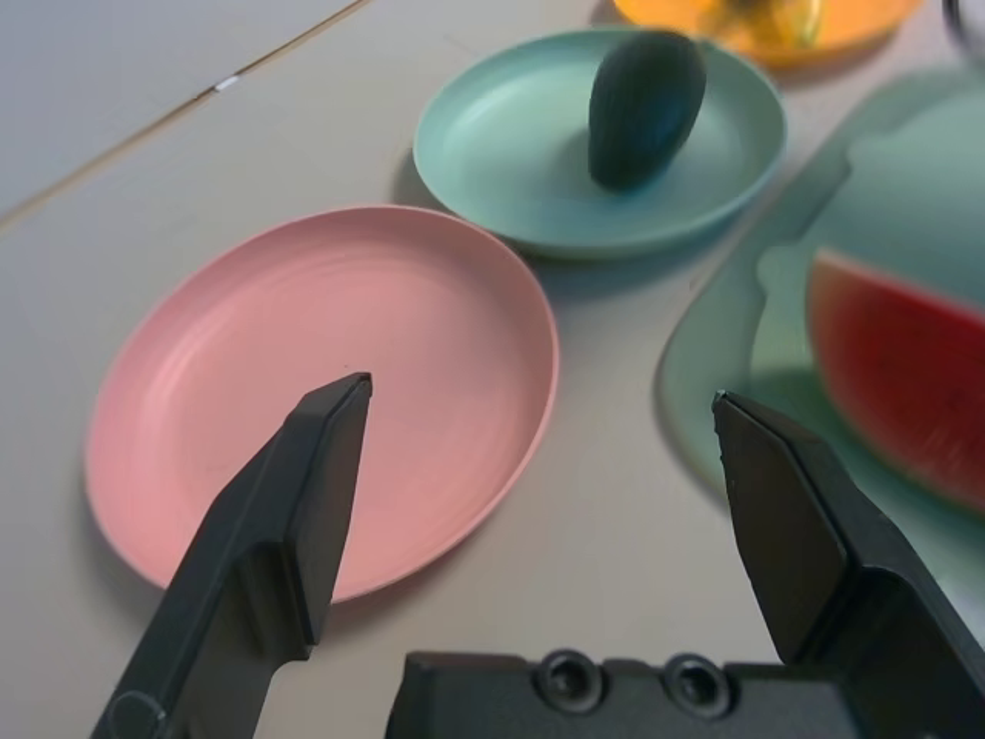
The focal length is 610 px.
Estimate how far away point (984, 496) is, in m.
0.182
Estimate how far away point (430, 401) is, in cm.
24.2
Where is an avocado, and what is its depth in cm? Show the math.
Pixel: (645, 110)
Edge pixels: (590, 99), (693, 125)
Size in pixels = sqrt((693 - 590)**2 + (125 - 99)**2) = 106 px
Real size ~ 4.9 cm
Depth = focal length * real size / size in pixels = 610 * 4.9 / 106 = 28.2 cm
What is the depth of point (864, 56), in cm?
33.5
